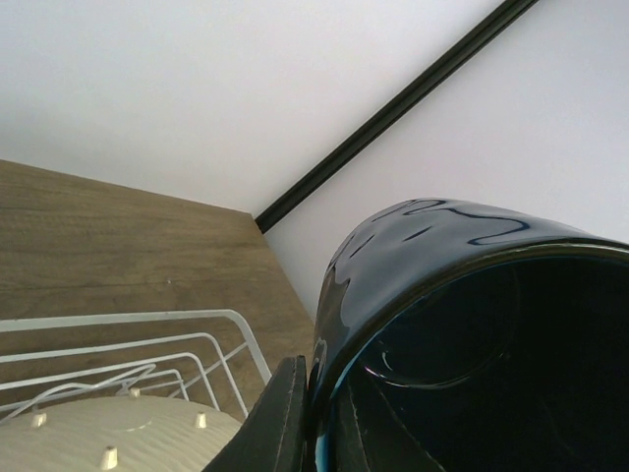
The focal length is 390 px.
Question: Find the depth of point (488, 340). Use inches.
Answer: 5.5 in

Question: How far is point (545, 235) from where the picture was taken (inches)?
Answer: 2.6 in

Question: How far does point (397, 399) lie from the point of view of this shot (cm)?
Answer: 14.2 cm

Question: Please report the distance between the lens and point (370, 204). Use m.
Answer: 0.772 m

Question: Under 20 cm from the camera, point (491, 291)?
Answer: yep

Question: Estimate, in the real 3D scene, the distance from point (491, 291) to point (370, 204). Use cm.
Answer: 64.3 cm

